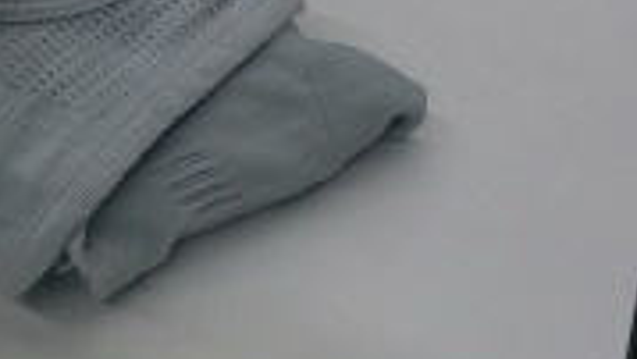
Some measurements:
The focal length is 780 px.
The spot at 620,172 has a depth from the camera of two hundred eighty-four millimetres.
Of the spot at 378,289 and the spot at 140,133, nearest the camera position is the spot at 140,133.
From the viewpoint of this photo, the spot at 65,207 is two hundred one millimetres away.
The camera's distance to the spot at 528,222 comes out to two hundred sixty-seven millimetres.
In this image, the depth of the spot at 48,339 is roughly two hundred twenty-four millimetres.
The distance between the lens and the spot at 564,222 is two hundred sixty-eight millimetres.
